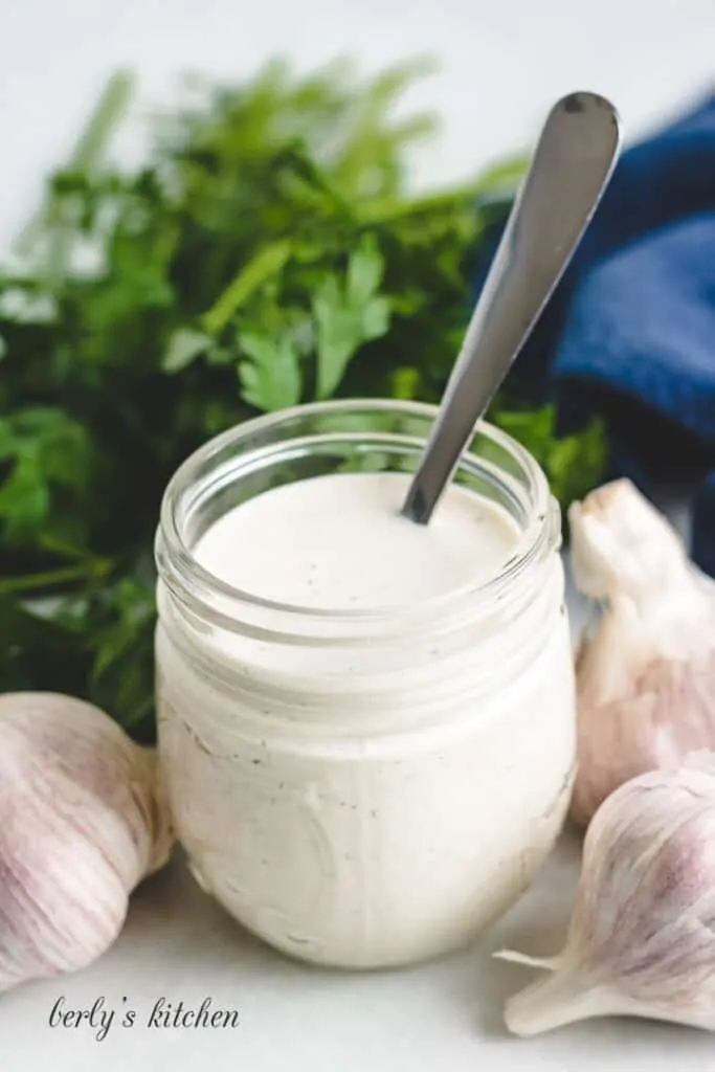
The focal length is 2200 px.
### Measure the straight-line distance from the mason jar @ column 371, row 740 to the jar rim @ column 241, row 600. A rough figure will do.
Roughly 4 centimeters.

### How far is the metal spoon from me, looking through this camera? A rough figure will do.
Roughly 44 centimeters.

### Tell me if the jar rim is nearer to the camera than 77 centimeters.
Yes.

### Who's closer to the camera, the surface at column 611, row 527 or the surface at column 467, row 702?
The surface at column 467, row 702.

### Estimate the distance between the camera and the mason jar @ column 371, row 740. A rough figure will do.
Roughly 42 centimeters.

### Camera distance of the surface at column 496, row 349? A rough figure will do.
Roughly 45 centimeters.

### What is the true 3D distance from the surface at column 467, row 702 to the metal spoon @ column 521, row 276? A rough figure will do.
Roughly 9 centimeters.

